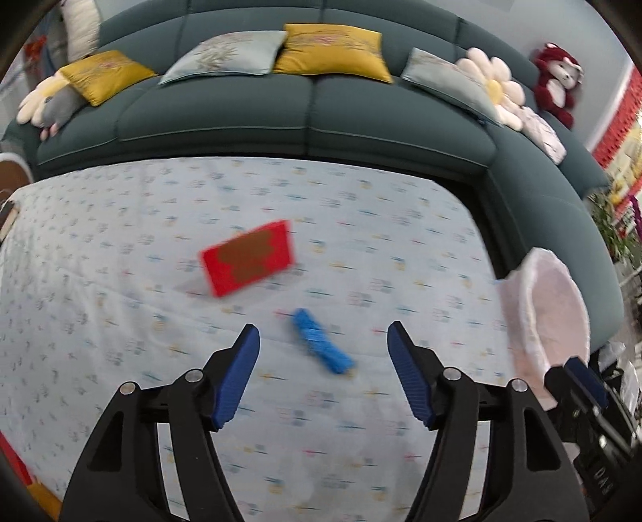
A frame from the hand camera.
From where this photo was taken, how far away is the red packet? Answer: ~0.227 m
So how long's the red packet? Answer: ~0.084 m
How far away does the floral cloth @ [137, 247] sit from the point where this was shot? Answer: ~0.242 m
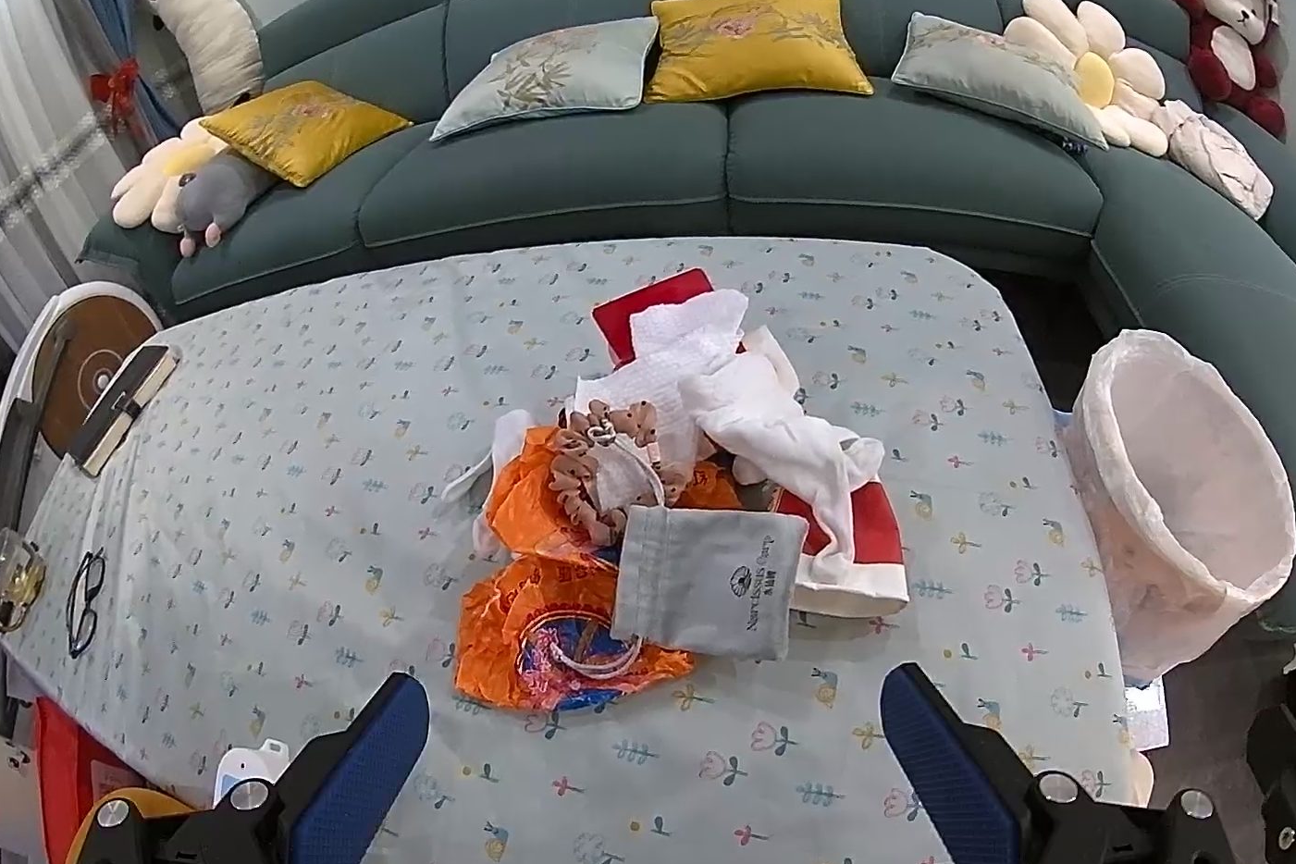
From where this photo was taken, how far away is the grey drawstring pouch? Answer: ~0.288 m
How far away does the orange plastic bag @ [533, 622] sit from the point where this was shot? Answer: ~0.290 m
